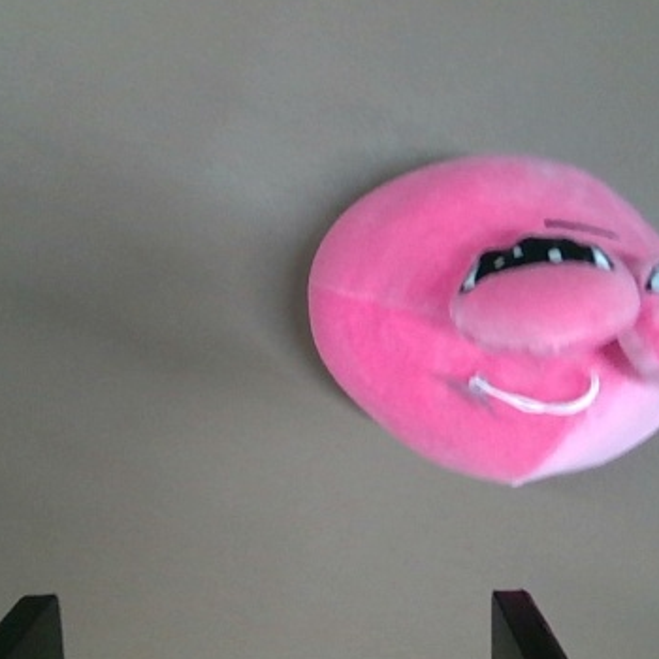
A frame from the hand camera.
Measured along the approach axis, the fingertips are short of the toy by 8 centimeters.
Compared with the fingertips, the toy sits off to the side by 7 centimeters right.
In the camera picture, the vertical way to aim at the toy is up.
